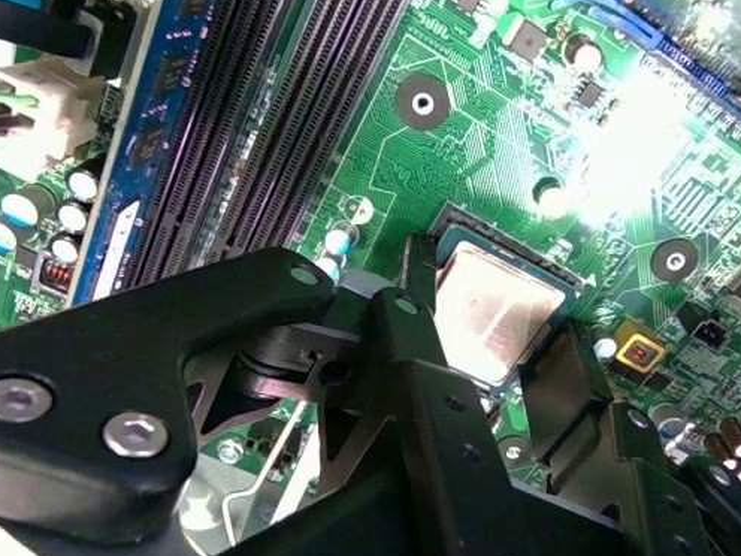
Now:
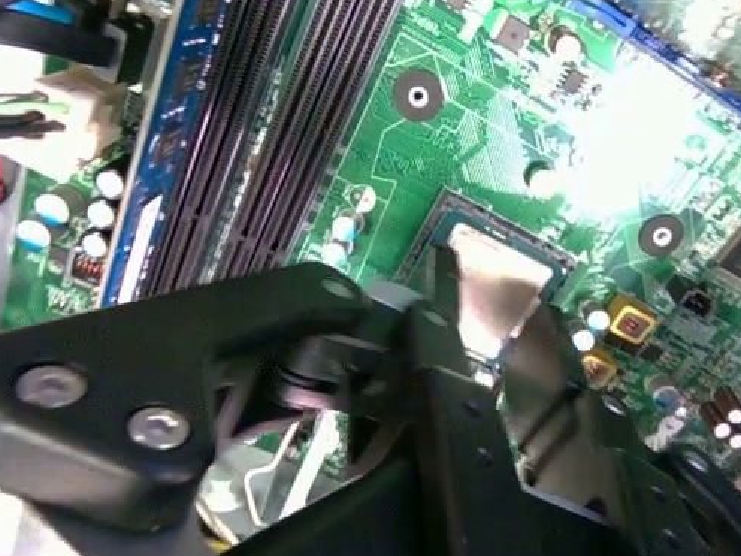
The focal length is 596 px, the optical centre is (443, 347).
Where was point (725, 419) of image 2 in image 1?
[731, 452]
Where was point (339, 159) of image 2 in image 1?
[335, 167]
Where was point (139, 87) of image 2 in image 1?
[118, 81]
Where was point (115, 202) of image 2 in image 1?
[88, 205]
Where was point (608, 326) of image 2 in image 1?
[615, 354]
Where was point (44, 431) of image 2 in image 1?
moved
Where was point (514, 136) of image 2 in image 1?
[524, 150]
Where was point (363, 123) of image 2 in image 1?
[362, 130]
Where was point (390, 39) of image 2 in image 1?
[395, 41]
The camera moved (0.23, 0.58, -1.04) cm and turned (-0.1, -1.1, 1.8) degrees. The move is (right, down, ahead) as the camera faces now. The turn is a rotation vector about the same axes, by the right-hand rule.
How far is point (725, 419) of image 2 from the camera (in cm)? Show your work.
Match in image 1: (731, 452)
Lens distortion: small
Without the rotation = (731, 452) rotated by (0.1, 1.1, -1.8) degrees = (748, 443)
Parallax in y = 443 − 419 = 24 px
Pixels from centre = 443 − 347 = 96 px
Depth = (focal length × move down − pixels from centre × move ahead) ÷ parallax = (596 × 0.58 − 96 × (-1.04)) ÷ 24 = (345.68 − (-99.84)) ÷ 24 = 445.52 ÷ 24 = 18.6 cm
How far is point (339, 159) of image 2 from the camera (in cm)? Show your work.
Match in image 1: (335, 167)
Lens distortion: small
Without the rotation = (335, 167) rotated by (0.1, 1.1, -1.8) degrees = (341, 170)
Parallax in y = 170 − 159 = 11 px
Pixels from centre = 170 − 347 = -177 px
Depth = (focal length × move down − pixels from centre × move ahead) ÷ parallax = (596 × 0.58 − (-177) × (-1.04)) ÷ 11 = (345.68 − 184.08) ÷ 11 = 161.6 ÷ 11 = 14.7 cm
